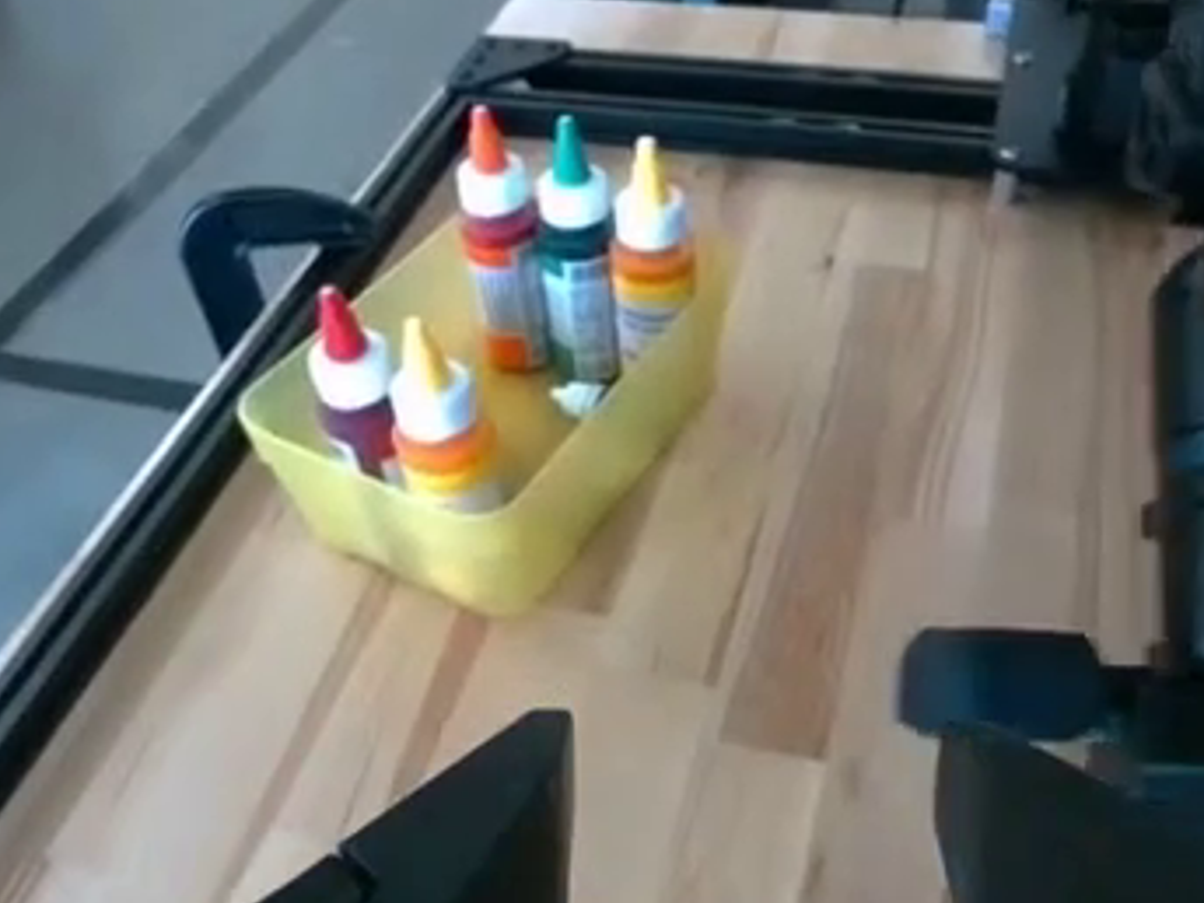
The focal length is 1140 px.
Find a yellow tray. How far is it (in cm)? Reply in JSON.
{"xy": [491, 554], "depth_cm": 40.8}
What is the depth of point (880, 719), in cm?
40.3
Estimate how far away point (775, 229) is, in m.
0.602
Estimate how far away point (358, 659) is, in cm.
43.3
